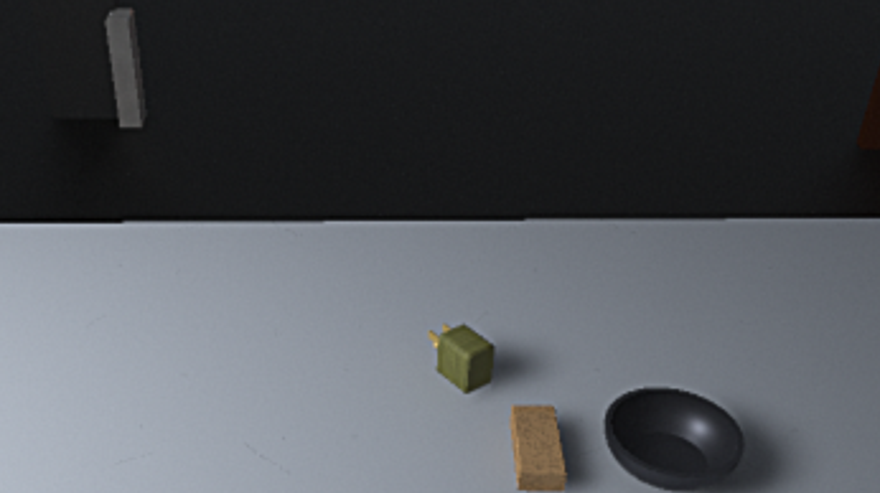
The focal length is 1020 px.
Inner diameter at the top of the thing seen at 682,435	74 mm
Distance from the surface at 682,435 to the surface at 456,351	151 mm
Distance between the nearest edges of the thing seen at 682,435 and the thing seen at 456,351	84 mm
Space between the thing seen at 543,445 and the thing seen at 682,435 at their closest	27 mm
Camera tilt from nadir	59 degrees
